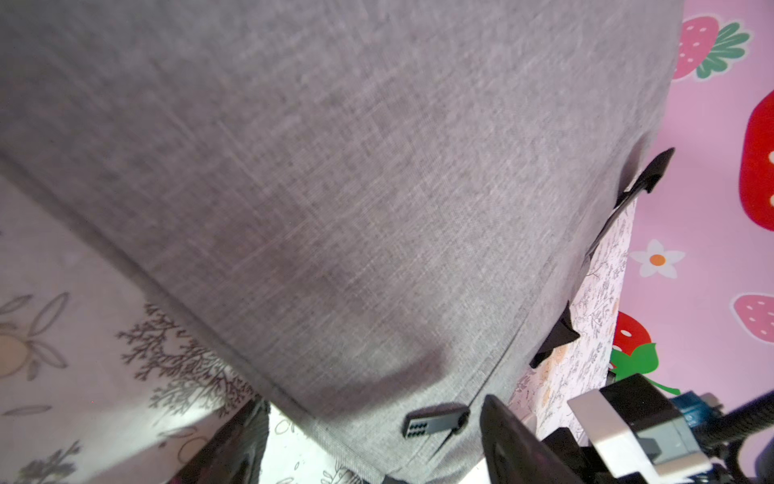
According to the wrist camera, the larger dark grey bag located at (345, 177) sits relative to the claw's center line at 7.5 centimeters up.
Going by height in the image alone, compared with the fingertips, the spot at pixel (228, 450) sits lower.
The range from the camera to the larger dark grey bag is 5.7 centimeters.
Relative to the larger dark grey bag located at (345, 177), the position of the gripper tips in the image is lower.
